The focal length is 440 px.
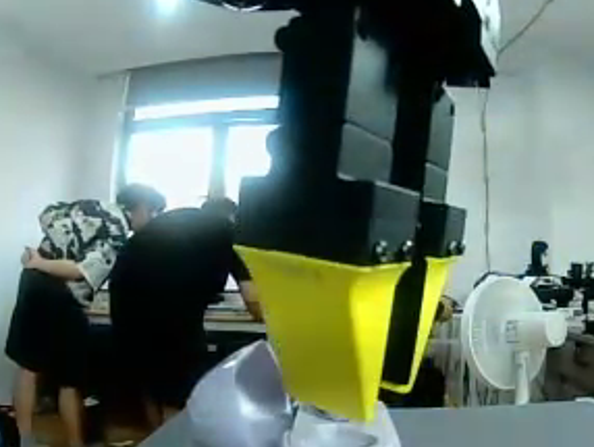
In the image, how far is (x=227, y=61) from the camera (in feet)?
10.42

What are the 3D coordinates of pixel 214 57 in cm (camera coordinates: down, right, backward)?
(-130.1, -64.4, -319.2)

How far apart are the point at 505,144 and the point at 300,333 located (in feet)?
10.11

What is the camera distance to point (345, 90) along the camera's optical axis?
0.212 feet

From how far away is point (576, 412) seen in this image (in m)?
0.53

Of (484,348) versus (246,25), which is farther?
(246,25)

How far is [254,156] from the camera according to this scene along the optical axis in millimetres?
3194

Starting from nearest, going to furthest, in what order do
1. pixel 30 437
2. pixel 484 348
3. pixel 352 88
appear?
pixel 352 88
pixel 484 348
pixel 30 437

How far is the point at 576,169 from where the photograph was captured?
2611 mm

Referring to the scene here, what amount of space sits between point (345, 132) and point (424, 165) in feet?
0.14

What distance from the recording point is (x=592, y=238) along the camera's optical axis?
2.53 meters

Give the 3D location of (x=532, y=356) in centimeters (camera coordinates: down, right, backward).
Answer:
(35.1, 65.0, -103.9)

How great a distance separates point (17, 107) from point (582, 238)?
3914 millimetres

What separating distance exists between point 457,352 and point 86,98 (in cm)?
325.0

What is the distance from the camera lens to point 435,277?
0.333ft

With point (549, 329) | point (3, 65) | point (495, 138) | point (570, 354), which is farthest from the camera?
point (495, 138)

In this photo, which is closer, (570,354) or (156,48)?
(570,354)

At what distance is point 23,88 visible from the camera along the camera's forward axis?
8.079 feet

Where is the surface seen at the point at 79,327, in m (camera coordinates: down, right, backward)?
(0.416, -0.959, -1.709)

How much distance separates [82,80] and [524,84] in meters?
3.33

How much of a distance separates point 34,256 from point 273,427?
6.170 ft

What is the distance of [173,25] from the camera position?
267.2 cm

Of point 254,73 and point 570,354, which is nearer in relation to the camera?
point 570,354
